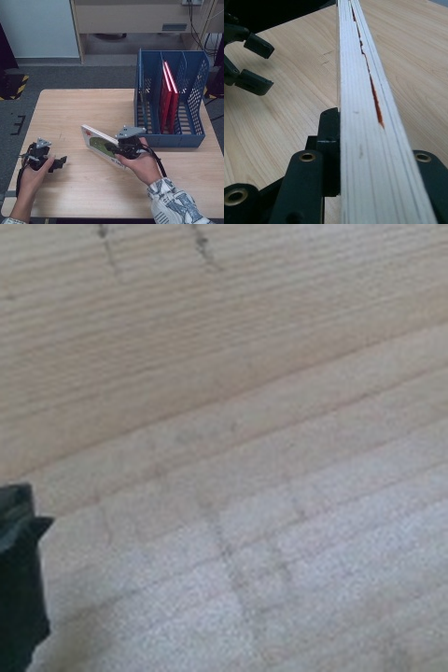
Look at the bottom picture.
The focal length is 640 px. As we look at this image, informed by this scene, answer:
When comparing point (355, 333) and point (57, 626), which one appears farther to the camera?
point (355, 333)

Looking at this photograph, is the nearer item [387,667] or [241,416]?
[387,667]

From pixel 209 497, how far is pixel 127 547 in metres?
0.018

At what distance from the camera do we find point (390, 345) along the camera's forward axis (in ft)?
0.459

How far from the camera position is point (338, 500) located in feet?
0.403

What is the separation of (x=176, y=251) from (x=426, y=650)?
0.103m

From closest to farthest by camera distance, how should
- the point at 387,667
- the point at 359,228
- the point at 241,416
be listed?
1. the point at 387,667
2. the point at 241,416
3. the point at 359,228

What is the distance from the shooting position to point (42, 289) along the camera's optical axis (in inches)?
5.73

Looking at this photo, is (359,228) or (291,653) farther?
(359,228)

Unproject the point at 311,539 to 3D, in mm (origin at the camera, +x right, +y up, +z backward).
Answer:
(17, -17, -119)

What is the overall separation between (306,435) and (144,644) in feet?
0.168

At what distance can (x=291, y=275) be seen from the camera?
5.84 inches

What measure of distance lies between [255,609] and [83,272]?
86 millimetres

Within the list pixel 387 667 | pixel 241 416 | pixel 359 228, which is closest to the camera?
pixel 387 667

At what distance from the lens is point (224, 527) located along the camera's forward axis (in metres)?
0.120

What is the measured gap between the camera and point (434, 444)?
0.129 m

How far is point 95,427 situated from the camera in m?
0.130

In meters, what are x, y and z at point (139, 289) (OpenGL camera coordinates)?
(-0.019, 0.035, -0.146)

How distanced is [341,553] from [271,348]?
1.89 inches

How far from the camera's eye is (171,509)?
0.400 feet

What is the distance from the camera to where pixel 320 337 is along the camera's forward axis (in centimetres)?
14.1

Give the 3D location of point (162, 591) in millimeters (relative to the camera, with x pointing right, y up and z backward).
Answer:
(-11, -26, -115)

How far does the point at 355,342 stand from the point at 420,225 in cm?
4.0
